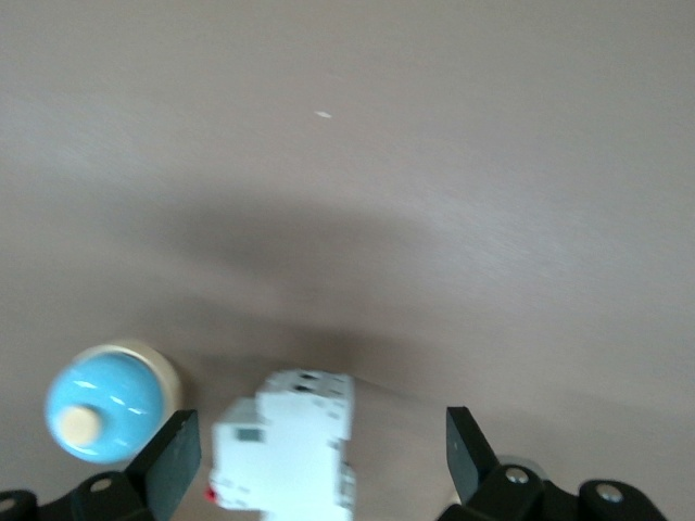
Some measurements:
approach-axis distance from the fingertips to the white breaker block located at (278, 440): 3.8 centimeters
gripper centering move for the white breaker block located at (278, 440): left by 2.4 centimeters; down by 3.2 centimeters
